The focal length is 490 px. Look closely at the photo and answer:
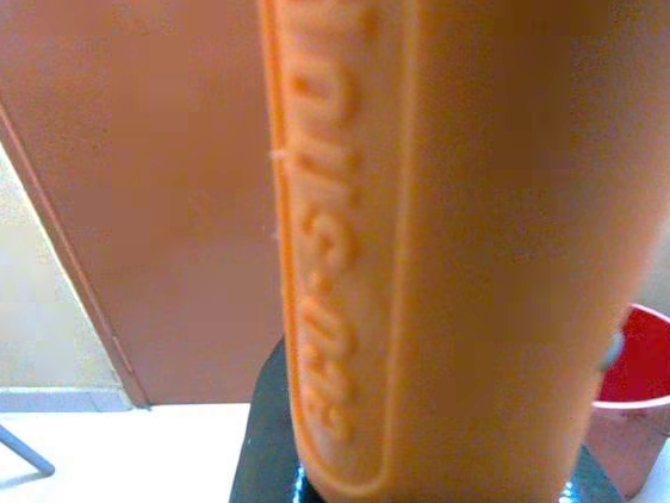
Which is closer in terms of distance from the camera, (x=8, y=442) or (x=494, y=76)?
(x=494, y=76)

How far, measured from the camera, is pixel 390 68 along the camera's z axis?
0.048m

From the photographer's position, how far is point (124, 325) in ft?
3.615

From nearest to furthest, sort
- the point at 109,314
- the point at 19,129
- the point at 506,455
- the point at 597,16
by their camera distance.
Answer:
the point at 597,16
the point at 506,455
the point at 19,129
the point at 109,314

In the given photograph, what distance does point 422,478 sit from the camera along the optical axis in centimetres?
6.6

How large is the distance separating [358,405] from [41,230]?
3.616 feet

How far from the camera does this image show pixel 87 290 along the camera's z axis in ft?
3.461

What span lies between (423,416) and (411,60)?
4.3cm

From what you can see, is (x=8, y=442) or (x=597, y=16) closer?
(x=597, y=16)

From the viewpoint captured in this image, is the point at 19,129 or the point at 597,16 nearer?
the point at 597,16

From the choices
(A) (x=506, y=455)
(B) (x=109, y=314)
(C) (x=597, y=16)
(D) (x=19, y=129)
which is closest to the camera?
(C) (x=597, y=16)

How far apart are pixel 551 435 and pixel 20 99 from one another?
3.380 ft

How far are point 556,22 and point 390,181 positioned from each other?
2.1 centimetres

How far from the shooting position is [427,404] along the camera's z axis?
0.202ft

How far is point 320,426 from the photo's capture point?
7.3cm

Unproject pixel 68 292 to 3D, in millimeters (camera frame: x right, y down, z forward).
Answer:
(-578, 90, 1064)

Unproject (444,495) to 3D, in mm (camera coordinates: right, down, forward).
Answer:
(15, 33, 66)

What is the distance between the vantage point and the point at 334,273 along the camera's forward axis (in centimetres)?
6.2

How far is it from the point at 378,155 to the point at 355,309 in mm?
20

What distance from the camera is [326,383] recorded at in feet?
0.228

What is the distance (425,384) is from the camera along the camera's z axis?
60 mm

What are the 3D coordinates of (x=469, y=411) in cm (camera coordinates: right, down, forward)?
(1.7, 2.0, 6.0)
